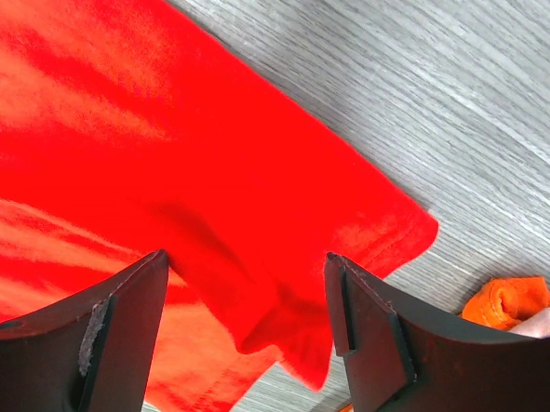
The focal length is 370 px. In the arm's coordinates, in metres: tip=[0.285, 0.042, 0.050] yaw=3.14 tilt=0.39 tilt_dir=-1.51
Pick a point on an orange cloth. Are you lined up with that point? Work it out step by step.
Orange cloth: at (505, 302)
Where the gripper would land: (249, 222)
Error right in the picture ≈ 0.130 m
Error up in the picture ≈ -0.036 m
Picture right, in the arm's axes = (cos(yaw), sin(yaw)) = (cos(3.14), sin(3.14)) = (-1.000, 0.002)
Picture up, in the arm's axes = (-sin(yaw), cos(yaw)) = (-0.002, -1.000)
Move = error right · picture right + error up · picture up = 0.130 · (-1.000, 0.002) + (-0.036) · (-0.002, -1.000) = (-0.130, 0.036) m
Goal = tip + move = (0.285, 0.042) + (-0.130, 0.036) = (0.155, 0.078) m
Length of the move = √((-0.130)² + 0.036²) = 0.135 m
Lined up (within 0.02 m)? 0.135 ≥ 0.02, so no
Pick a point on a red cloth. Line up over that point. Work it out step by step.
Red cloth: at (116, 139)
Where the gripper would land: (249, 222)
Error right in the picture ≈ -0.059 m
Error up in the picture ≈ 0.041 m
Picture right, in the arm's axes = (cos(yaw), sin(yaw)) = (cos(3.14), sin(3.14)) = (-1.000, 0.002)
Picture up, in the arm's axes = (-sin(yaw), cos(yaw)) = (-0.002, -1.000)
Move = error right · picture right + error up · picture up = -0.059 · (-1.000, 0.002) + 0.041 · (-0.002, -1.000) = (0.059, -0.041) m
Goal = tip + move = (0.285, 0.042) + (0.059, -0.041) = (0.344, 0.001) m
Length of the move = √(0.059² + (-0.041)²) = 0.072 m
Lined up already (within 0.02 m)? 0.072 ≥ 0.02, so no
